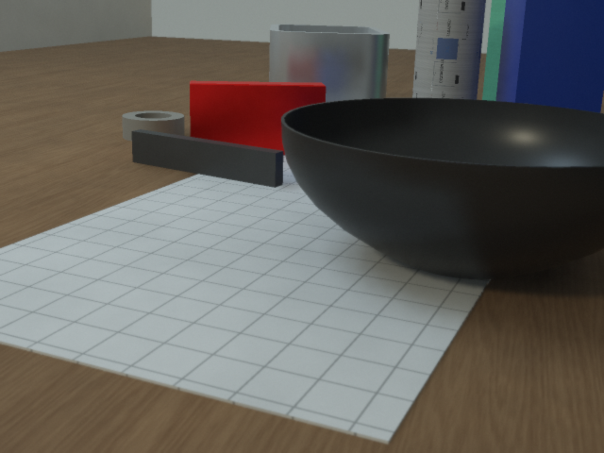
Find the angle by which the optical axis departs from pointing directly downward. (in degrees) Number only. 73
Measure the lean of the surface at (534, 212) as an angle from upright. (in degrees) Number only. 18
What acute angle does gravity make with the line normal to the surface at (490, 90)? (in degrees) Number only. 90
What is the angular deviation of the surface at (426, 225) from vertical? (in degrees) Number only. 31
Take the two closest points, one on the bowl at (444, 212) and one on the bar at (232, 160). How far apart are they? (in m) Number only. 0.08
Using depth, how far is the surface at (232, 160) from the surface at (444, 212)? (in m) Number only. 0.26
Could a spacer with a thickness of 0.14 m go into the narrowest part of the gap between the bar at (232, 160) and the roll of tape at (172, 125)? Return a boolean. false
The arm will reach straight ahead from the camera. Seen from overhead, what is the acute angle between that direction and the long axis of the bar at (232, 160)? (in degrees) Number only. 59
